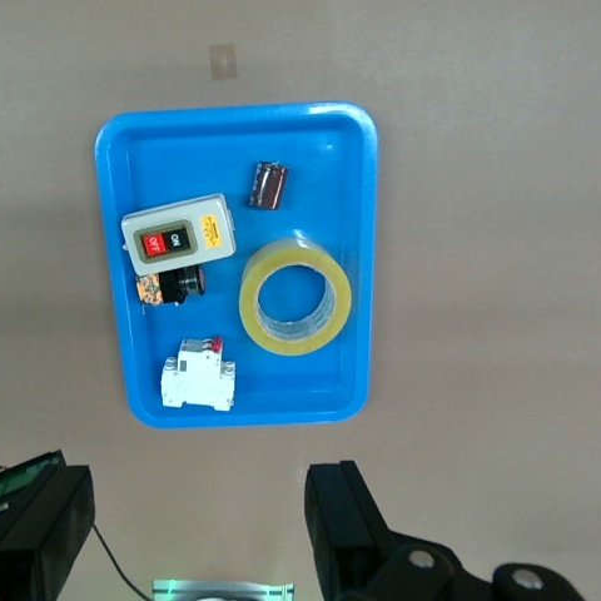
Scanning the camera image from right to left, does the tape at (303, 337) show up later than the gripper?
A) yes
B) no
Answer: B
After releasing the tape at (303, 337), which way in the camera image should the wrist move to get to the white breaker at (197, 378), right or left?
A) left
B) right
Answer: A
